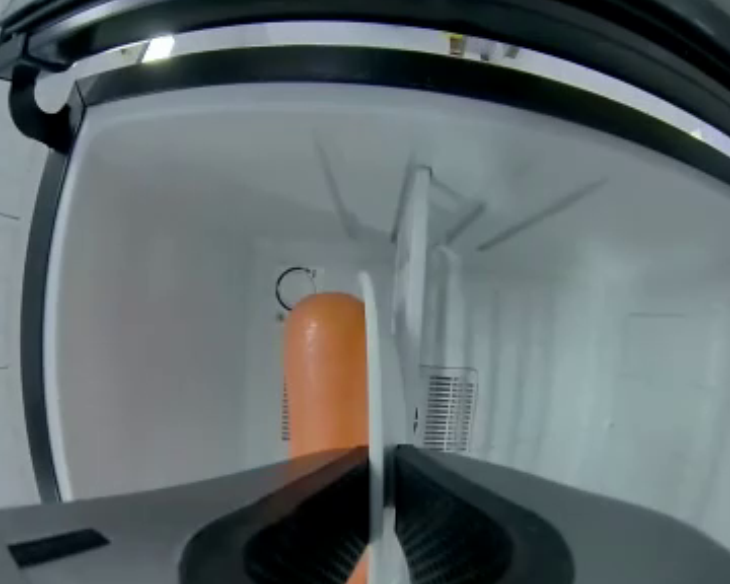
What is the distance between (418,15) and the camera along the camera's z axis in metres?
0.07

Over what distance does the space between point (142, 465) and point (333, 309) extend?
151mm

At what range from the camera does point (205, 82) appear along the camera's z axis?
0.10 metres

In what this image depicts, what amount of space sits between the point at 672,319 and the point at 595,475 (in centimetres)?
19.1

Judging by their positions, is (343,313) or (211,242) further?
(211,242)

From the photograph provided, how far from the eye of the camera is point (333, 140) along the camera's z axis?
12.1 centimetres

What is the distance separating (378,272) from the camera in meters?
0.30

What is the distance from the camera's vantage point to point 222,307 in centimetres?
24.6

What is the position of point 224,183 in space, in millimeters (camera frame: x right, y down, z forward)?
(-81, -62, 164)

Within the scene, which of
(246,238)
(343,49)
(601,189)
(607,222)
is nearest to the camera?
(343,49)

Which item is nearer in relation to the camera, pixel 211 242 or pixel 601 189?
pixel 601 189

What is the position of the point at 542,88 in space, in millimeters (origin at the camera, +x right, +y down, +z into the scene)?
(67, -80, 95)

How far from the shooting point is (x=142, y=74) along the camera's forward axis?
100 millimetres

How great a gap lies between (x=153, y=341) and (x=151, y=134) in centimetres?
11.4

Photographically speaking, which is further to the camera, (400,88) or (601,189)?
(601,189)

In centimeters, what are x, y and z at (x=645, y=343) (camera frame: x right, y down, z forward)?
(26.3, 4.8, 22.1)

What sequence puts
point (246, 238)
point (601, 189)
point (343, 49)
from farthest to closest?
point (246, 238) → point (601, 189) → point (343, 49)

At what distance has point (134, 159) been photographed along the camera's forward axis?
0.411 feet

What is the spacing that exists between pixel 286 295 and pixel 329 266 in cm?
5.1

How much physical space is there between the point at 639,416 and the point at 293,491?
318mm

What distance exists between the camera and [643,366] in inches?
8.68

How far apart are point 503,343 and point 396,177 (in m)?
0.23

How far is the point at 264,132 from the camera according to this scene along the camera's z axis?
11.6 cm
